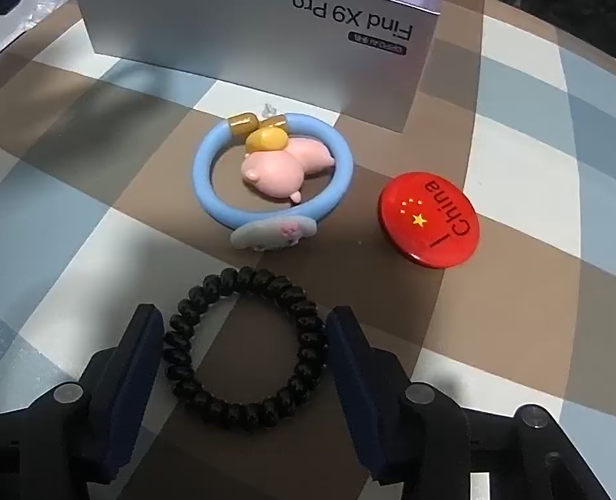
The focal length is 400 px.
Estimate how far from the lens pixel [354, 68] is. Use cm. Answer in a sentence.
The z-distance from the camera to pixel [354, 68] is 15.3cm.

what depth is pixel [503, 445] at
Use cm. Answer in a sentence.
Judging by eye, pixel [503, 445] is 7.1cm from the camera.

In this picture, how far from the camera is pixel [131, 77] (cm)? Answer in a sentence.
The distance from the camera to pixel [131, 77] is 18.1cm.

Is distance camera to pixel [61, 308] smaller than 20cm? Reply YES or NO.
YES

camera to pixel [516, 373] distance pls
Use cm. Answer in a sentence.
From the lens, pixel [516, 373] is about 12.6cm away.

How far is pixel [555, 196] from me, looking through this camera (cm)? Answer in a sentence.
From the lens, pixel [555, 196] is about 16.4cm away.

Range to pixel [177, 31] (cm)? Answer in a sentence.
In camera coordinates, pixel [177, 31] has a depth of 16.2cm.

